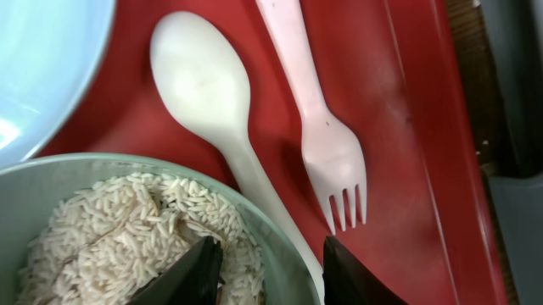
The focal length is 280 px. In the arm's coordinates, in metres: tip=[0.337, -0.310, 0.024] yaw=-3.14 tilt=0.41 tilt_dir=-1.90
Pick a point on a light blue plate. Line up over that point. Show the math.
Light blue plate: pixel (53, 30)
Going straight down, the gripper lands at: (265, 239)
Offset right in the image ≈ -0.078 m
Offset up in the image ≈ 0.077 m
Image right, in the arm's axes = (cos(yaw), sin(yaw)) = (cos(-3.14), sin(-3.14)) = (-1.000, -0.002)
Image up, in the arm's axes = (-sin(yaw), cos(yaw)) = (0.002, -1.000)
Move = offset right × image right + offset up × image up = -0.078 × (-1.000, -0.002) + 0.077 × (0.002, -1.000) = (0.078, -0.077) m
New position = tip + move = (0.337, -0.310) + (0.078, -0.077) = (0.415, -0.387) m
Length of the move = √(0.078² + (-0.077)²) = 0.110 m
Lined up already (within 0.02 m)? 0.110 ≥ 0.02, so no
